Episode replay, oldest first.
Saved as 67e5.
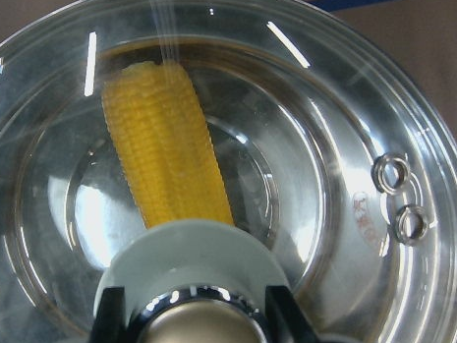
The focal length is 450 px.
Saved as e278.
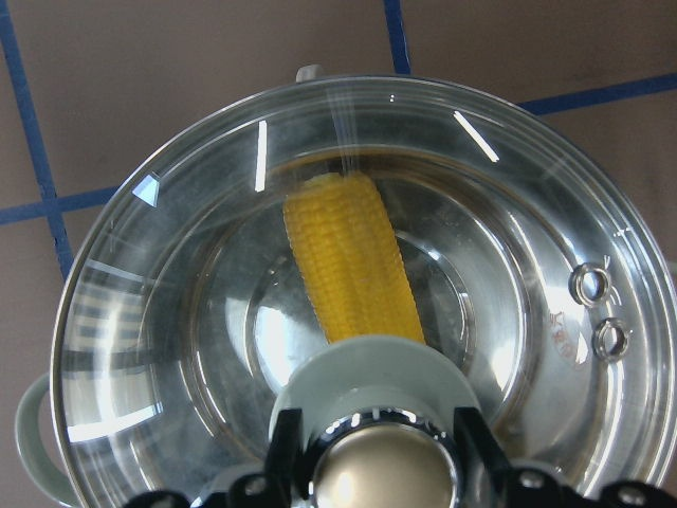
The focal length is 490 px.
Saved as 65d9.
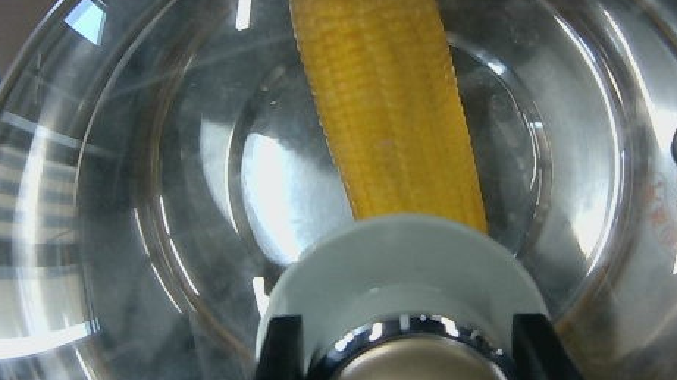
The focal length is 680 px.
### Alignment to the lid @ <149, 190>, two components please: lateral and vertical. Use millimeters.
Aligning the claw with the lid @ <149, 190> in the tool frame takes 86 millimeters left and 19 millimeters up.

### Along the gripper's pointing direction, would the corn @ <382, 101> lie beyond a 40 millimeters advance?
yes

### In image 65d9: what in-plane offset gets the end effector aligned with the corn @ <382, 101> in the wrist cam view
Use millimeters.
To aim the arm at the corn @ <382, 101>, jog it 3 millimeters left and 52 millimeters up.

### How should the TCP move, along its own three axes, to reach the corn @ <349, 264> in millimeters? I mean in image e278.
Reaching the corn @ <349, 264> means the fingers travel 8 millimeters left, 47 millimeters up and 76 millimeters forward.

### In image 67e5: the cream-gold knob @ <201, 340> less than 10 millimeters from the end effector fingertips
no

